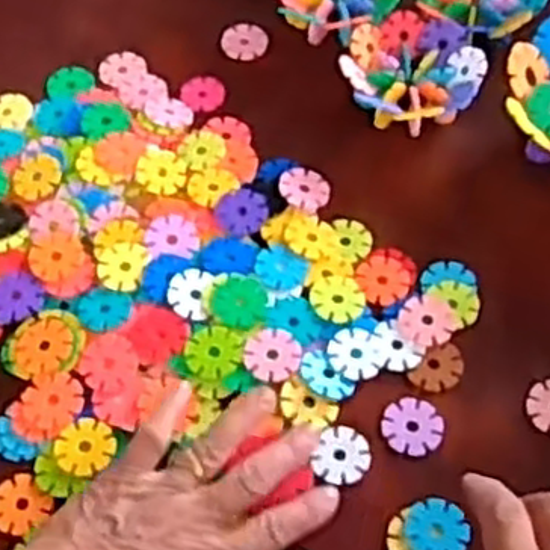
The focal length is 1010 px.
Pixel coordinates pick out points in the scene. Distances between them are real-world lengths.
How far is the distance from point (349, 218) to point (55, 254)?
17.8cm

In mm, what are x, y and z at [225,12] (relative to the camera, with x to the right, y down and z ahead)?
(-35, -186, 711)

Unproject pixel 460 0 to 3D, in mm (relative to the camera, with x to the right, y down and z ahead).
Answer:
(126, -186, 681)

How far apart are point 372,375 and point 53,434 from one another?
174 mm

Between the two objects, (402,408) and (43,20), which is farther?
(43,20)

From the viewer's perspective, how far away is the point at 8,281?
1.924ft

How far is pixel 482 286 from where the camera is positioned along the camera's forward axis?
58.8 centimetres

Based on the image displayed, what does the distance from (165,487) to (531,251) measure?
26.1cm

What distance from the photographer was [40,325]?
22.33 inches

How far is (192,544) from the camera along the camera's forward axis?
18.61 inches

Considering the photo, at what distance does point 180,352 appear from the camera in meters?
0.560

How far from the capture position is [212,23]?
2.323 ft

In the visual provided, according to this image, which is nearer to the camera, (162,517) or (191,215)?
(162,517)

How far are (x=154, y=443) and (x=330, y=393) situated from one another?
10.7cm

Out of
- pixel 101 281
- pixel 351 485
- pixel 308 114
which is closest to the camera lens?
pixel 351 485

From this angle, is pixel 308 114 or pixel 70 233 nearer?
pixel 70 233

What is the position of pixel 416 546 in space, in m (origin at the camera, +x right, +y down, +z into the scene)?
(0.070, 0.133, 0.508)

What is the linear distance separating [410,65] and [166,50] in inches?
6.69

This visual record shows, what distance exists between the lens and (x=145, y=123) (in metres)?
0.644

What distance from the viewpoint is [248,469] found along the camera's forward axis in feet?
1.623

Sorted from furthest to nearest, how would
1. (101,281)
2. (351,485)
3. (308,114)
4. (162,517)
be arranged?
(308,114)
(101,281)
(351,485)
(162,517)

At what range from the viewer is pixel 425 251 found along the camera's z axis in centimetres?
60.3

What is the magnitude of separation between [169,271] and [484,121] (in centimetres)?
22.2
